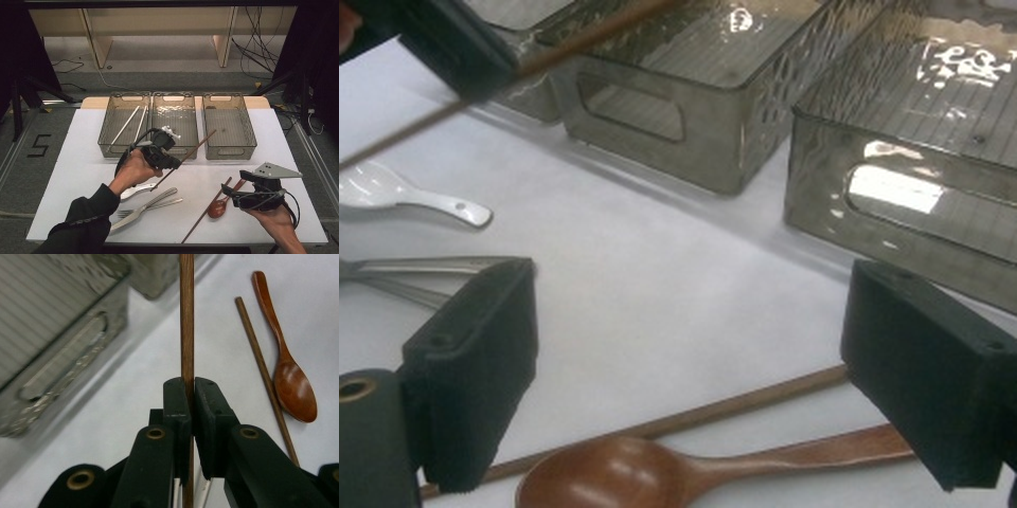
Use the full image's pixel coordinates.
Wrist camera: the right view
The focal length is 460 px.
Operator: whats closer to the camera point column 772, row 227 or the brown wooden spoon at column 666, row 471
Robot: brown wooden spoon at column 666, row 471
Operator: In this picture, how far from the camera is point column 626, row 405, in centimetres? Just the number.
Robot: 21.3
Operator: Hey, which is nearer the camera, point column 914, row 79 or point column 925, row 297?
Robot: point column 925, row 297
